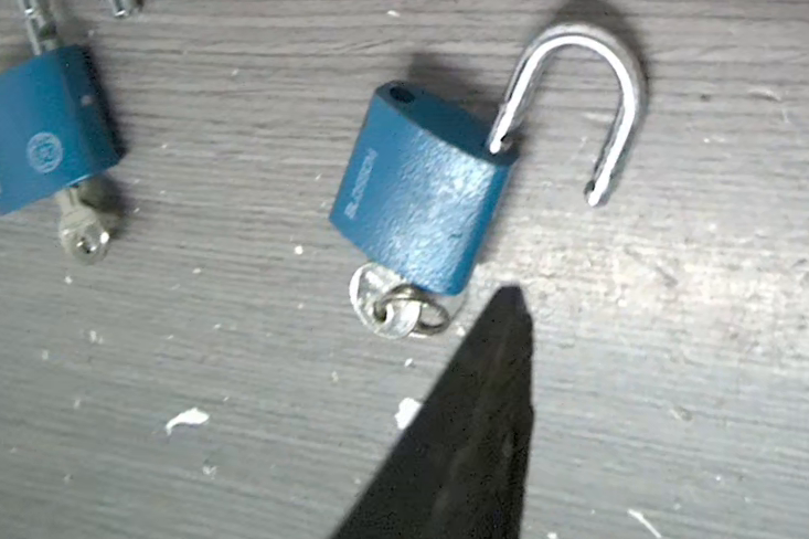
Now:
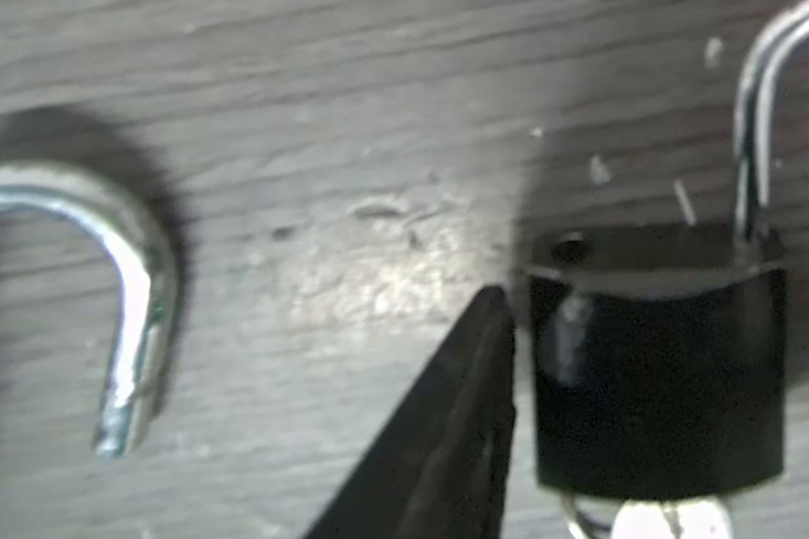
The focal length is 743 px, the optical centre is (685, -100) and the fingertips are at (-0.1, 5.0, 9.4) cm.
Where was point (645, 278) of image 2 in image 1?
out of view
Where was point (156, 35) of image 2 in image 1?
out of view
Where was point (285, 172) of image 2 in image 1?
[714, 60]
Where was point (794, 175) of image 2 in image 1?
out of view
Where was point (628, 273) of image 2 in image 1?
out of view
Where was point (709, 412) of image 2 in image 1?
out of view
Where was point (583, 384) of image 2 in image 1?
out of view
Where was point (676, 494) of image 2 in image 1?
out of view
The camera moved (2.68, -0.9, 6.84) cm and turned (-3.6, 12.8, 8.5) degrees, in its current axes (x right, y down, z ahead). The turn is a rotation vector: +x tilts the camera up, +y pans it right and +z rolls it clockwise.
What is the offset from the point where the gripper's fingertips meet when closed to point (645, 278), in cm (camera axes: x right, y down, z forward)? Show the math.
Same point in image 1: out of view, so can't triangulate
Depth ≈ 8.9 cm
Right of the camera ≈ -0.5 cm
Down from the camera ≈ 4.2 cm
From the fingertips = (right, down, depth) − fingertips = (-0.5, 4.2, 8.9) − (-0.1, 5.0, 9.4) = (-0.4, -0.8, -0.5) cm
Between the fingers? yes
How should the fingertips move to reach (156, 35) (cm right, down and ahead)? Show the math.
Same point in image 1: out of view, so can't triangulate
Depth ≈ 9.6 cm
Right of the camera ≈ -6.8 cm
Down from the camera ≈ 1.6 cm
From the fingertips = (right, down, depth) − fingertips = (-6.8, 1.6, 9.6) − (-0.1, 5.0, 9.4) = (-6.7, -3.4, 0.2) cm
Between the fingers? no
